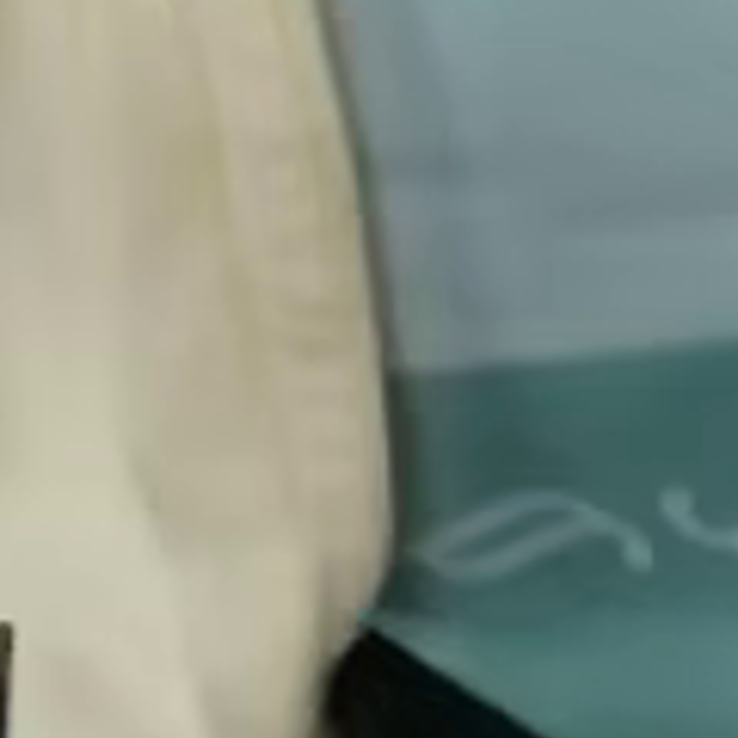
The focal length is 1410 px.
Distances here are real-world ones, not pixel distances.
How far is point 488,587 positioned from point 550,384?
0.028 metres

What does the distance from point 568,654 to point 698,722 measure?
0.050ft

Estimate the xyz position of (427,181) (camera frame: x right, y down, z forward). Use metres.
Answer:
(0.006, -0.019, 0.147)

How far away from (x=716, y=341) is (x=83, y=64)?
0.244ft

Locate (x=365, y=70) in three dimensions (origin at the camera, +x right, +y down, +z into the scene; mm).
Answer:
(0, -30, 144)

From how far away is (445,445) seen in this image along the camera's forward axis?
15.9cm

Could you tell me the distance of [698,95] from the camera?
130 mm

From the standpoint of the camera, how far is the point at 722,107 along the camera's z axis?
130mm

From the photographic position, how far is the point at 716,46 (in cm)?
12.7

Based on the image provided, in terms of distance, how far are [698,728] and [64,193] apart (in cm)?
9.4

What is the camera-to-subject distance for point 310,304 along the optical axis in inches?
6.14

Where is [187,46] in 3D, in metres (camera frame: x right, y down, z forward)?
(-0.019, -0.035, 0.151)

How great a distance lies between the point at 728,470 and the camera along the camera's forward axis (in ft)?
0.492

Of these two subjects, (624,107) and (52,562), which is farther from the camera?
(52,562)

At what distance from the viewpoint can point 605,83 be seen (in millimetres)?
133

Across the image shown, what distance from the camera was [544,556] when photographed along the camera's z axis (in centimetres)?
16.1

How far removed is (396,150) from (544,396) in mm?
31

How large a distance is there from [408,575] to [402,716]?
1.7 centimetres

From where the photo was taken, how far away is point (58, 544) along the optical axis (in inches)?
7.47
